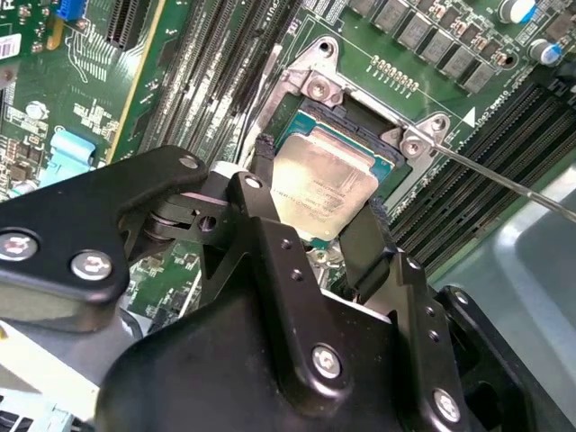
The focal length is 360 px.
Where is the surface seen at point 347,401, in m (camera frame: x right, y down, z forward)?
(0.011, 0.034, 0.065)

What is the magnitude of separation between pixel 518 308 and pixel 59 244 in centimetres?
16.9

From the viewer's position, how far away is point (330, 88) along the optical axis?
5.37 inches

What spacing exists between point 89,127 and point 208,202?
3.58 inches

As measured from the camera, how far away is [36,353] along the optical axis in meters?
0.056

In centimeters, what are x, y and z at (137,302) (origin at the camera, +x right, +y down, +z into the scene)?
(-9.2, 5.5, 21.9)

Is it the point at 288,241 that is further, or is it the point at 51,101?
the point at 51,101

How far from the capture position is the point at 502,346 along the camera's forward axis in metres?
0.099

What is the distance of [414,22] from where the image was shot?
0.123 meters

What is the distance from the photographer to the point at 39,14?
112 mm

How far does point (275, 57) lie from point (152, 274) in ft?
0.454

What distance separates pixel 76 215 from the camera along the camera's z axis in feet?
0.225

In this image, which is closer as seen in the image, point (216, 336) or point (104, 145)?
point (216, 336)

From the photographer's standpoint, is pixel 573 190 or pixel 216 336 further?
pixel 573 190

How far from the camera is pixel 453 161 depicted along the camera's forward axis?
15.6 centimetres

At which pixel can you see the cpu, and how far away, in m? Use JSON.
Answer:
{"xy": [324, 185], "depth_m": 0.144}

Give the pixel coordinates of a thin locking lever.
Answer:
(504, 179)

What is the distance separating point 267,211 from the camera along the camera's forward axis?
0.100 meters

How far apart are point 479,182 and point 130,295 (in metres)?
0.200
